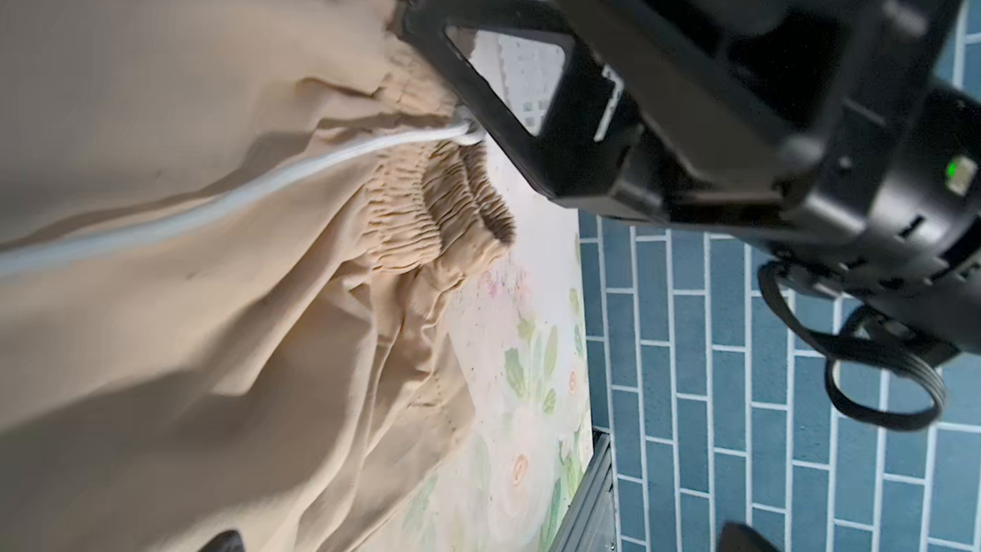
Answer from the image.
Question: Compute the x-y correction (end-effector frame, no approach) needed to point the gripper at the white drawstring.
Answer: left 7.5 cm, up 3.9 cm

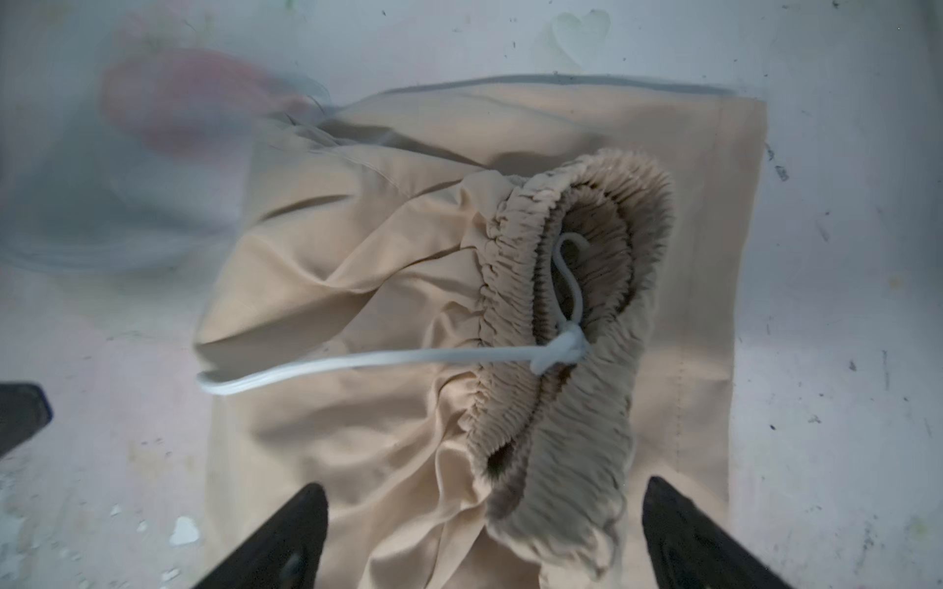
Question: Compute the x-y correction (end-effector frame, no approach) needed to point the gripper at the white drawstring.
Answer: right 3.3 cm, up 1.4 cm

